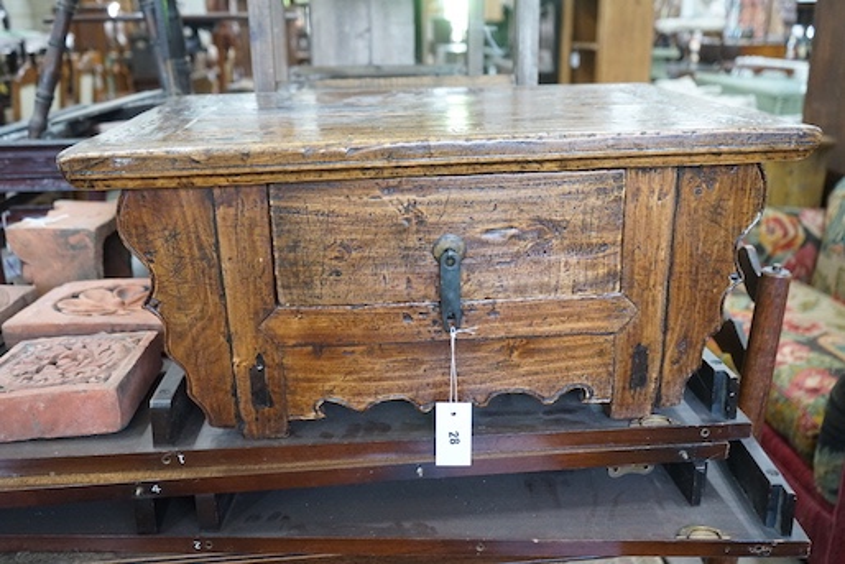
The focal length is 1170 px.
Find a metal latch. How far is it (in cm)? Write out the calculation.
Pixel: (449, 277)
Edge pixels: (449, 234), (451, 328)
Size in the image = sqrt((451 - 449)^2 + (328 - 234)^2) = 94 px
Actual size: about 9.6 cm
Distance = focal length * actual size / size in the image = 1170 * 9.6 / 94 = 119.5 cm
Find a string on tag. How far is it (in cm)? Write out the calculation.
Pixel: (452, 359)
Edge pixels: (451, 402), (457, 329)
Size in the image = sqrt((457 - 451)^2 + (402 - 329)^2) = 73 px
Actual size: about 7.8 cm
Distance = focal length * actual size / size in the image = 1170 * 7.8 / 73 = 125.0 cm
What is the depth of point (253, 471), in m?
1.269
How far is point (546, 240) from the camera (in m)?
1.216
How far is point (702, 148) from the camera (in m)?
1.171
